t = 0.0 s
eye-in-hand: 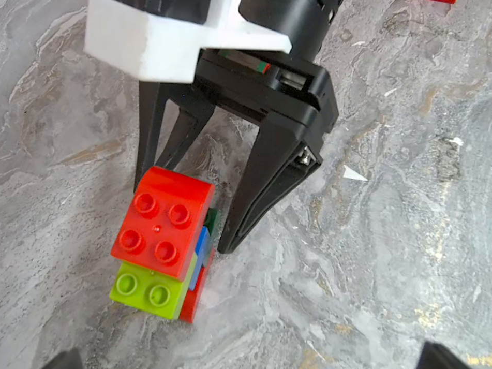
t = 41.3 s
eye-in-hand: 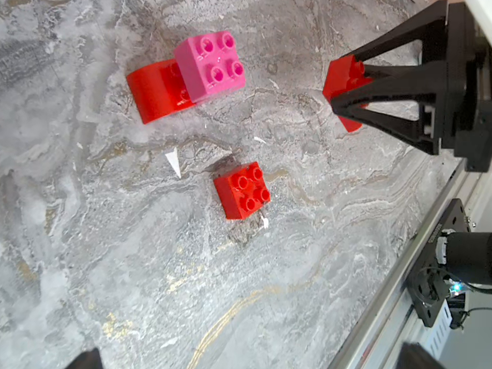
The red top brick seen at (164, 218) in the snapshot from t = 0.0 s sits 15.5 centimeters from the camera.
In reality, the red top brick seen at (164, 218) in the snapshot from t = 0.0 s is 3.4 centimeters wide.
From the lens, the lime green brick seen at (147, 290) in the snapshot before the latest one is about 15.9 centimeters away.
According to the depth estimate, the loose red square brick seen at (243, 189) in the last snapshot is 25.4 centimeters from the camera.
